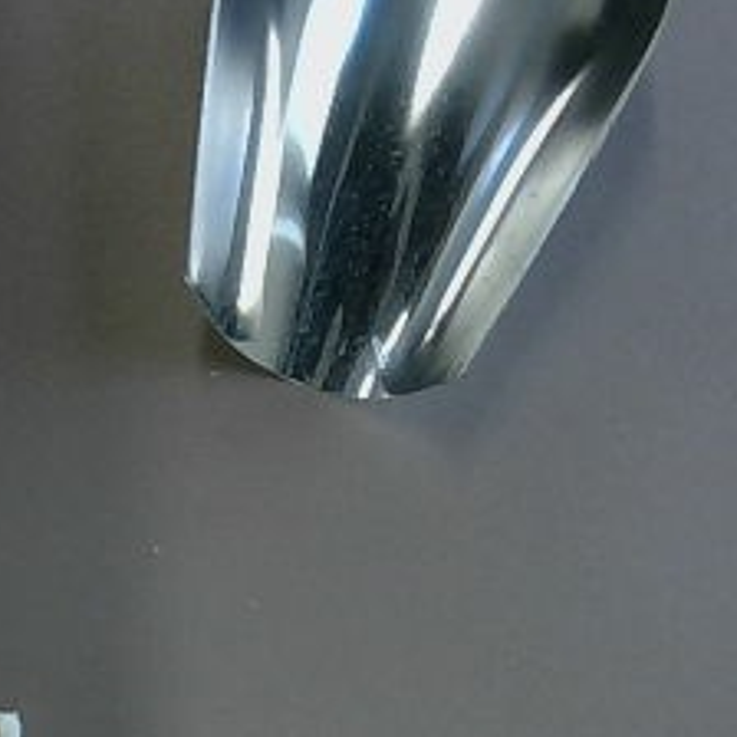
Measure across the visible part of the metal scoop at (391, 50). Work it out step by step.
Physical span ≈ 9.1 cm
Opposite edges: (211, 25), (628, 85)
Span in the image = √((628 − 211)² + (85 − 25)²) = 421 px
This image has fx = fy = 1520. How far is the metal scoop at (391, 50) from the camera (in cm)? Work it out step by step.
Depth = focal length × physical span / span in the image = 1520 × 9.1 / 421 = 32.9 cm
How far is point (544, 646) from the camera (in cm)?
36.2
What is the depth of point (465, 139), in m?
0.34
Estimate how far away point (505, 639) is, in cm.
36.3
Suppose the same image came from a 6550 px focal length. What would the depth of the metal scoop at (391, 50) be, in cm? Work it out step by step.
Depth = focal length × physical span / span in the image = 6550 × 9.1 / 421 = 141.6 cm
